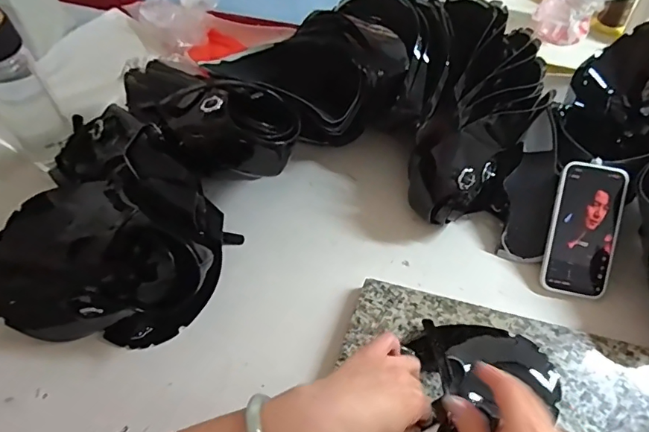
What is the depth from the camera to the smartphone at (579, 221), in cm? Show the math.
Opposite edges: (596, 163), (569, 295)
Real span across the line of sight ≈ 17.1 cm
Apparent span = √((596 - 569)² + (295 - 163)²) = 135 px
Focal length ≈ 470 px
Depth = focal length · real span / apparent span = 470 · 17.1 / 135 = 59.5 cm
